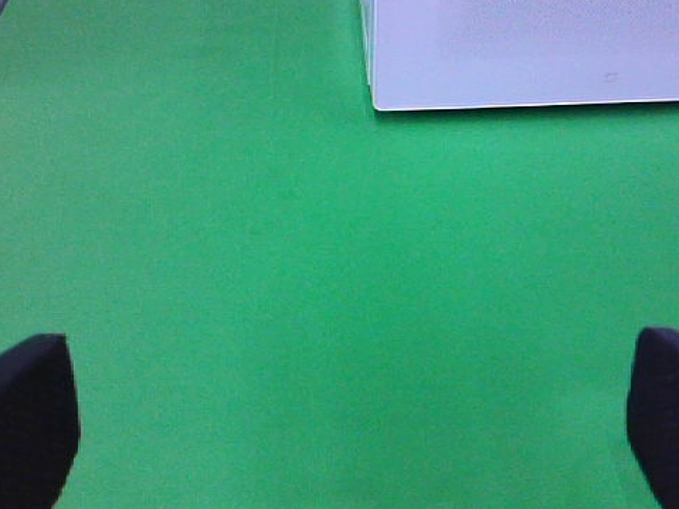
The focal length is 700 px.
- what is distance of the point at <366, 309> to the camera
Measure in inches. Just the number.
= 16.6
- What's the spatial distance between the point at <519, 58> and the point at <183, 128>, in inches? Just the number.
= 10.1
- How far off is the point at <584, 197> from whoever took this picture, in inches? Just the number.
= 18.5
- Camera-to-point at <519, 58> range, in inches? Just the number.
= 19.2
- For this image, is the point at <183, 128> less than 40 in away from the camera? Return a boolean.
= True
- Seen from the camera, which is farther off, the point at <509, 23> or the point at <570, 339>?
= point at <509, 23>
